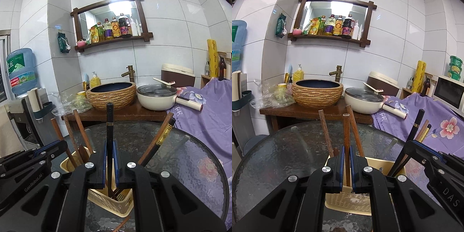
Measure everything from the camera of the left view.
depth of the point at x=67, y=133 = 992 millimetres
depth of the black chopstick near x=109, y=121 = 107 millimetres
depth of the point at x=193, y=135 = 513 millimetres
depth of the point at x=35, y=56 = 682 millimetres
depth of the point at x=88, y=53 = 986 millimetres
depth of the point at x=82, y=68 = 1073 millimetres
